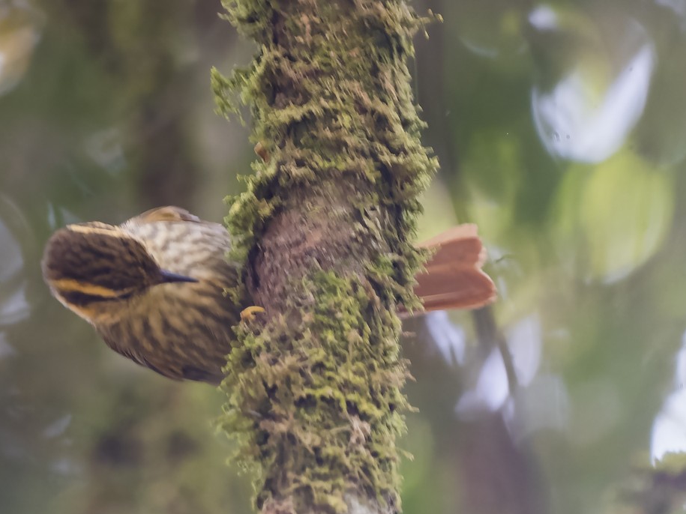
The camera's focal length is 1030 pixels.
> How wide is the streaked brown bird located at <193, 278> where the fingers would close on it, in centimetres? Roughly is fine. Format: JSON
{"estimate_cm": 6}
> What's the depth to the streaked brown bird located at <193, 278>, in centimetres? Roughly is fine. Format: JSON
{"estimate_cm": 36}
